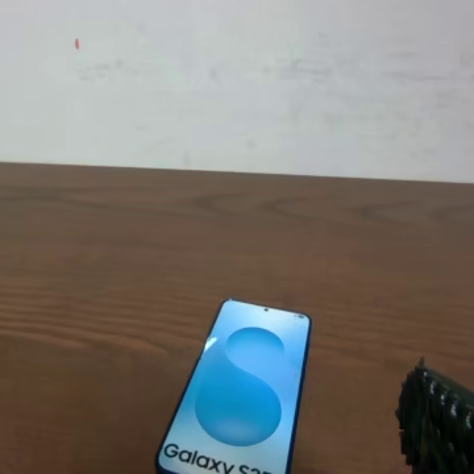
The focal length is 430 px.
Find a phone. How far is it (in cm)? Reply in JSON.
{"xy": [228, 436], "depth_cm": 25.6}
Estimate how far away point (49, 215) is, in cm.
50.0
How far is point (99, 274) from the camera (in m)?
0.404
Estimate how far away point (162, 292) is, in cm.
38.2
